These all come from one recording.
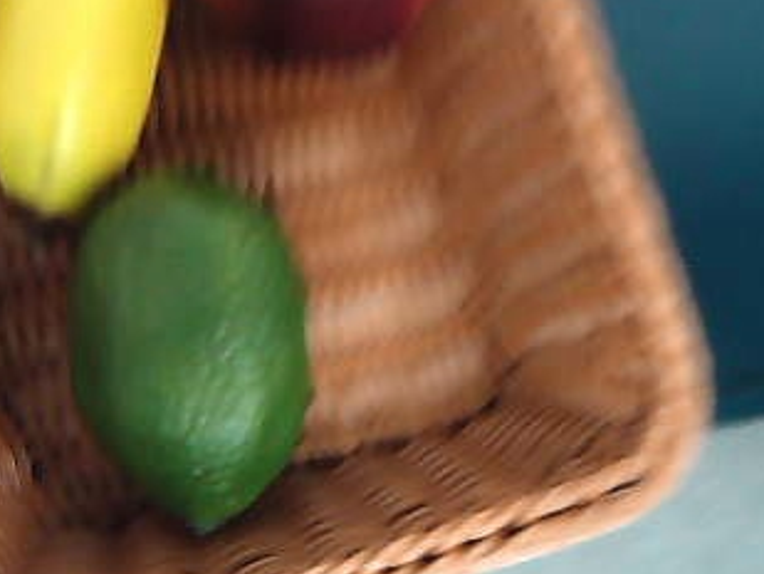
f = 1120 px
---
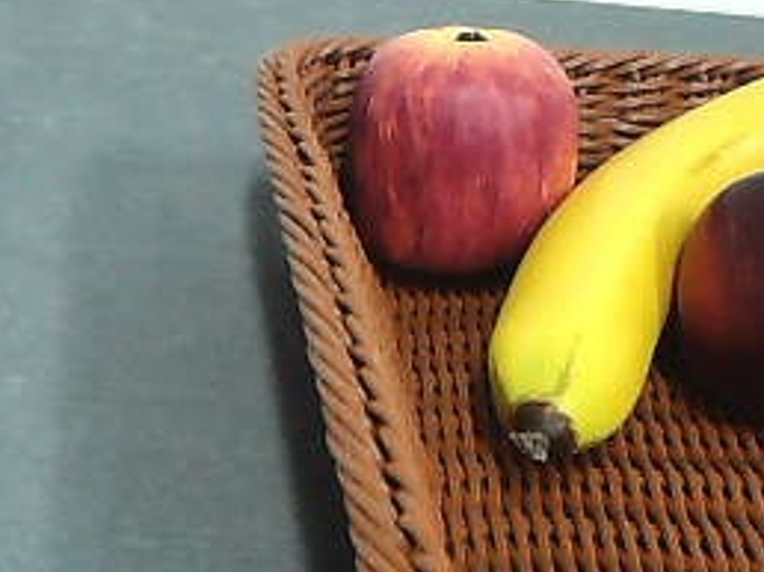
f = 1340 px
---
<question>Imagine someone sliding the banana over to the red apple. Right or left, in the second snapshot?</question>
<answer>left</answer>
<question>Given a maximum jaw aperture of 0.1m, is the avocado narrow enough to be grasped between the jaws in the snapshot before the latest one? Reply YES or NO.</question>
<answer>YES</answer>
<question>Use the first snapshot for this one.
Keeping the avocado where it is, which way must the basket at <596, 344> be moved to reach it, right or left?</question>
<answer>left</answer>
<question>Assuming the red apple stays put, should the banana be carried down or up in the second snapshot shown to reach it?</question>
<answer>up</answer>
